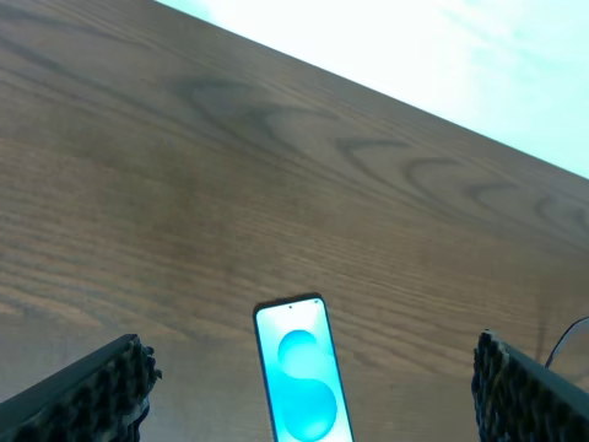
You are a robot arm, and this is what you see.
Q: How far does the arm still need to advance before the fingertips are even with the phone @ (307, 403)?
Options: 5.1 cm | 2.7 cm | 9.9 cm | 19.0 cm
A: 19.0 cm
Q: What horizontal-and-vertical displacement aligns the gripper with the phone?
Options: left 0.9 cm / down 24.6 cm | left 0.9 cm / up 24.6 cm
A: left 0.9 cm / down 24.6 cm
